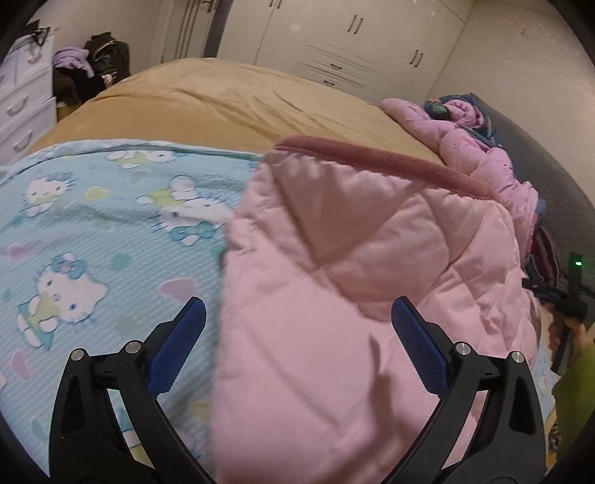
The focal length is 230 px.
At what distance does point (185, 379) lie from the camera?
13.8 cm

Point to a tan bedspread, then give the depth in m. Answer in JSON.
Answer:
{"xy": [231, 100], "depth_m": 0.532}

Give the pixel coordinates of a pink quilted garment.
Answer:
(353,268)

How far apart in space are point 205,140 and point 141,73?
667 mm

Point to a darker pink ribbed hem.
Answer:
(372, 158)

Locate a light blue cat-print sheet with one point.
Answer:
(93, 238)

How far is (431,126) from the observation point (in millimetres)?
1056

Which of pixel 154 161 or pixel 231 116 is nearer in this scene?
pixel 154 161

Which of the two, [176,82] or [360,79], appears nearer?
[176,82]

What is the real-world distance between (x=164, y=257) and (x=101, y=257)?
0.074 meters

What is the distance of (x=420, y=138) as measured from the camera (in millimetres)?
1120

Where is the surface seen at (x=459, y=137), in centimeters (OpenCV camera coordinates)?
(85.8, -53.2, 90.7)

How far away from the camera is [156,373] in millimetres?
57

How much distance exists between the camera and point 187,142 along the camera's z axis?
33.5 centimetres

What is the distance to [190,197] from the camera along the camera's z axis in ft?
0.849

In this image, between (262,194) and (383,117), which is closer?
(262,194)

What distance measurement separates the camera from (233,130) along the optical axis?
0.409 metres

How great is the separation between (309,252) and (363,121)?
89.4 centimetres

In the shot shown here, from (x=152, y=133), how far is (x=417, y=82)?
2818 millimetres

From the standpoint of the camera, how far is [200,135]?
1.190ft

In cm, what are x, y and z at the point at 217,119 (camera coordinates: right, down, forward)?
(-17.3, -25.7, 43.0)
